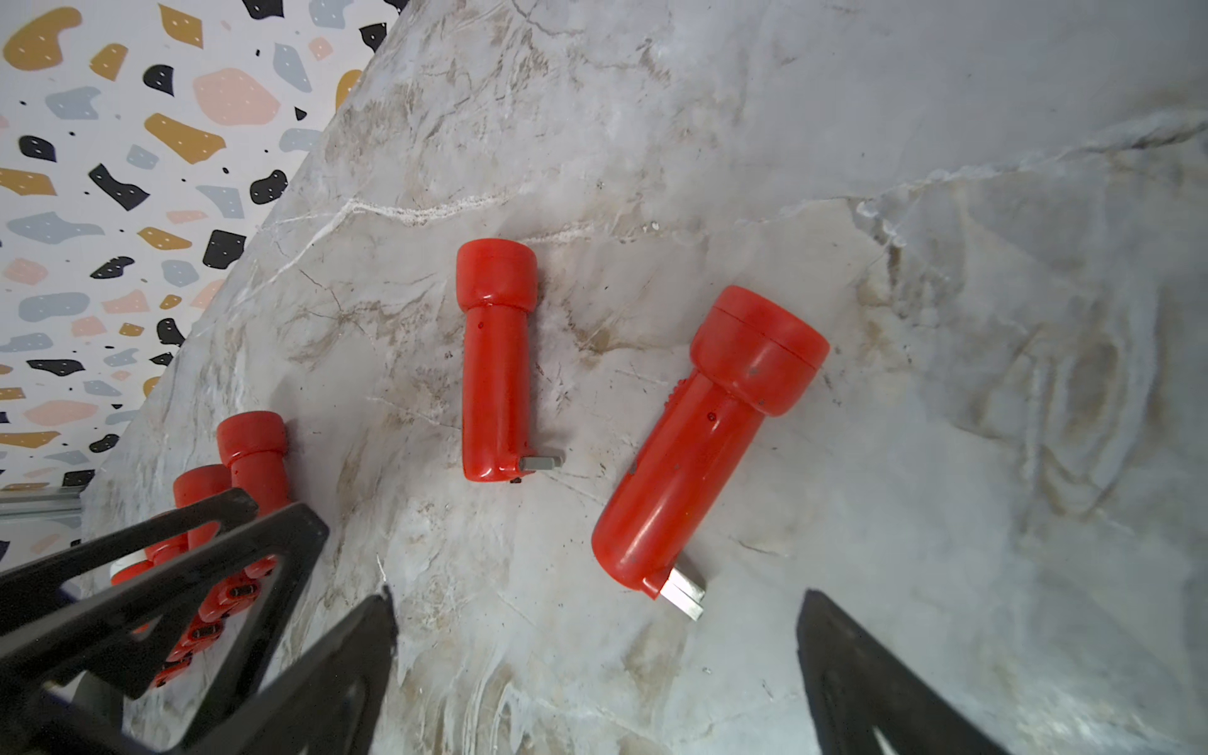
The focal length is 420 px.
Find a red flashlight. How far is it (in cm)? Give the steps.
Position in the image: (757, 352)
Edges: (638, 590), (777, 306)
Span in pixels = sqrt((777 - 638)**2 + (590 - 306)**2) = 316 px
Real span ~ 11.6 cm
Depth = focal length * real span / span in pixels = 420 * 11.6 / 316 = 15.4 cm
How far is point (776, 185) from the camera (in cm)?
19.5
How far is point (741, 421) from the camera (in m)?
0.157
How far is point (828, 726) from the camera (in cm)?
8.4
